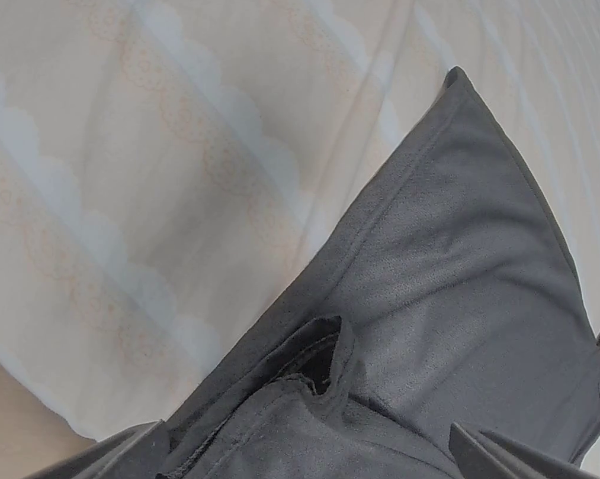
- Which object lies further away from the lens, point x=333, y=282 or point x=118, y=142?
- Point x=333, y=282
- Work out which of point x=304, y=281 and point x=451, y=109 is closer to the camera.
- Point x=304, y=281
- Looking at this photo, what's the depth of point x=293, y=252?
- Approx. 5.5 inches
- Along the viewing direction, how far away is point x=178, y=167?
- Approx. 4.8 inches
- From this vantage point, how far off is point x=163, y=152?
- Approx. 4.7 inches
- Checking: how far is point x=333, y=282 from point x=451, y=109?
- Approx. 5.1 inches
